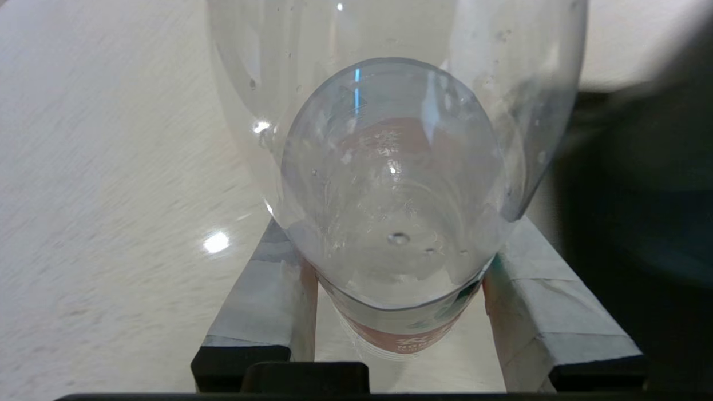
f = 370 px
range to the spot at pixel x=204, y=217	278 millimeters
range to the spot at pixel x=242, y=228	270 millimeters
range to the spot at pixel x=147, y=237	273 millimeters
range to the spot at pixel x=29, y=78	380 millimeters
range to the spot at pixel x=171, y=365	227 millimeters
